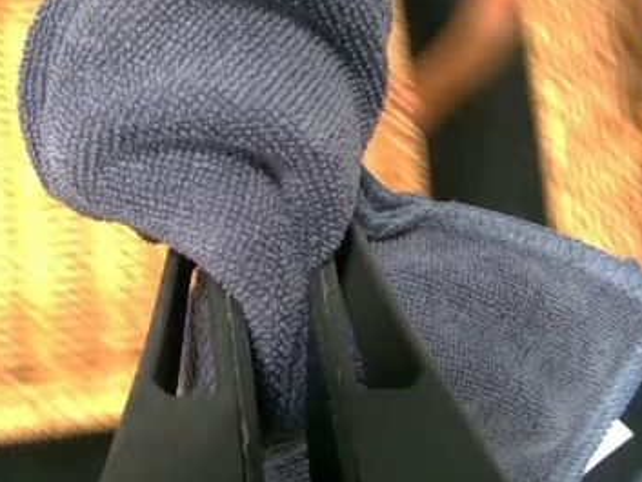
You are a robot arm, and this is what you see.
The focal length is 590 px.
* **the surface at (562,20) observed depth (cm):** 30.7
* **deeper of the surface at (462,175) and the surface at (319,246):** surface at (462,175)
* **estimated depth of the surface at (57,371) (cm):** 23.3
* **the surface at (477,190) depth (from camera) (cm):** 31.0
